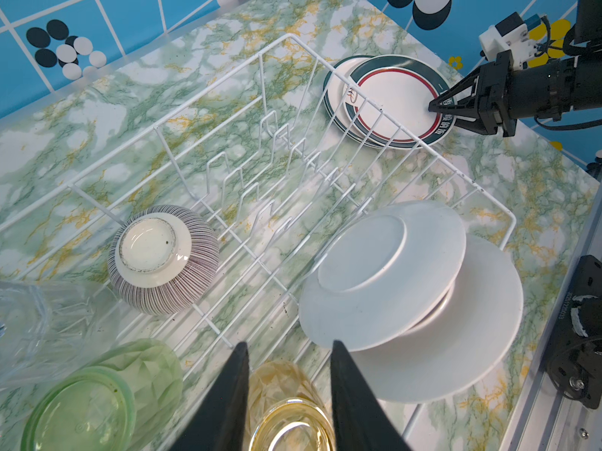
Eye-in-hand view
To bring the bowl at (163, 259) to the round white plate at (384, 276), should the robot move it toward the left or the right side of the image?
right

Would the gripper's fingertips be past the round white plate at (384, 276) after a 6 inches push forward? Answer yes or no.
yes

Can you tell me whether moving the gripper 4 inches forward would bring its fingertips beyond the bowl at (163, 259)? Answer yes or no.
no

